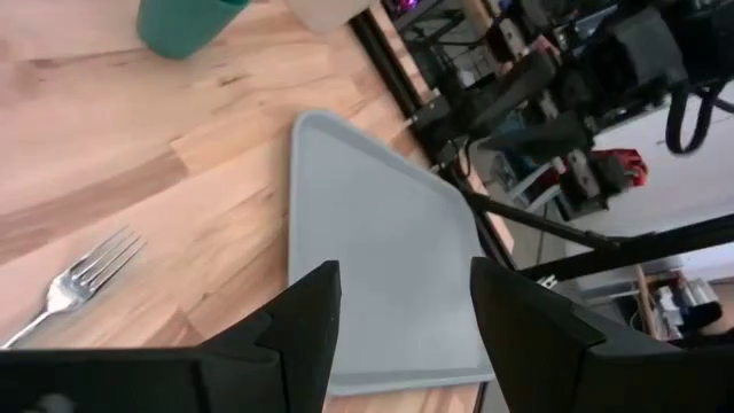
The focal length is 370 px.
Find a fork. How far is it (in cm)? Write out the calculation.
Location: (75, 286)
Endpoints: (57, 275), (80, 305)
Size in the image = √((80 - 57)² + (305 - 275)²) = 38 px
True size ≈ 2.6 cm
Depth = focal length · true size / size in the image = 370 · 2.6 / 38 = 25.3 cm
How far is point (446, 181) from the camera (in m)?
0.779
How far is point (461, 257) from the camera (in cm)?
71.9
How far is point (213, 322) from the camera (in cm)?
32.3
